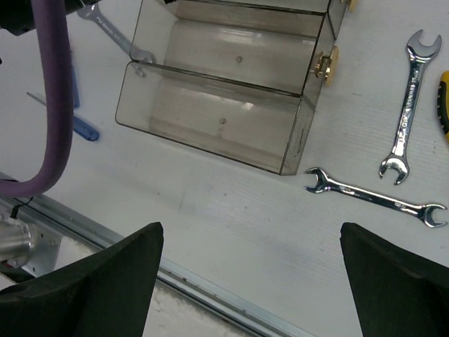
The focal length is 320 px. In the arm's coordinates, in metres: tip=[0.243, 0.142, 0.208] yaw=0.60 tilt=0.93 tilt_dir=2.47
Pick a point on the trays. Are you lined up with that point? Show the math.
Trays: pixel (218, 114)
Spot straight below the gripper: (324, 206)
Error right in the picture ≈ -0.129 m
Error up in the picture ≈ 0.115 m
Picture right, in the arm's axes = (cos(yaw), sin(yaw)) = (cos(0.60), sin(0.60)) = (0.825, 0.565)
Picture up, in the arm's axes = (-sin(yaw), cos(yaw)) = (-0.565, 0.825)
Move = error right · picture right + error up · picture up = -0.129 · (0.825, 0.565) + 0.115 · (-0.565, 0.825) = (-0.171, 0.022) m
New position = tip + move = (0.243, 0.142) + (-0.171, 0.022) = (0.072, 0.164) m
Distance to move = √((-0.171)² + 0.022²) = 0.172 m
Lined up (within 0.02 m)? 0.172 ≥ 0.02, so no
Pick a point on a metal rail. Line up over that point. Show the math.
Metal rail: pixel (234, 307)
Spot straight below the gripper: (324, 206)
Error right in the picture ≈ -0.113 m
Error up in the picture ≈ -0.126 m
Picture right, in the arm's axes = (cos(yaw), sin(yaw)) = (cos(0.60), sin(0.60)) = (0.825, 0.565)
Picture up, in the arm's axes = (-sin(yaw), cos(yaw)) = (-0.565, 0.825)
Move = error right · picture right + error up · picture up = -0.113 · (0.825, 0.565) + (-0.126) · (-0.565, 0.825) = (-0.022, -0.168) m
New position = tip + move = (0.243, 0.142) + (-0.022, -0.168) = (0.221, -0.026) m
Distance to move = √((-0.022)² + (-0.168)²) = 0.169 m
Lined up to begin with (within 0.02 m)? 0.169 ≥ 0.02, so no
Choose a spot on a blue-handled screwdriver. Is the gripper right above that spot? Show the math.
Blue-handled screwdriver: pixel (80, 124)
Spot straight below the gripper: (324, 206)
Error right in the picture ≈ -0.358 m
Error up in the picture ≈ 0.121 m
Picture right, in the arm's axes = (cos(yaw), sin(yaw)) = (cos(0.60), sin(0.60)) = (0.825, 0.565)
Picture up, in the arm's axes = (-sin(yaw), cos(yaw)) = (-0.565, 0.825)
Move = error right · picture right + error up · picture up = -0.358 · (0.825, 0.565) + 0.121 · (-0.565, 0.825) = (-0.364, -0.102) m
New position = tip + move = (0.243, 0.142) + (-0.364, -0.102) = (-0.121, 0.040) m
Distance to move = √((-0.364)² + (-0.102)²) = 0.378 m
Lined up (within 0.02 m)? 0.378 ≥ 0.02, so no
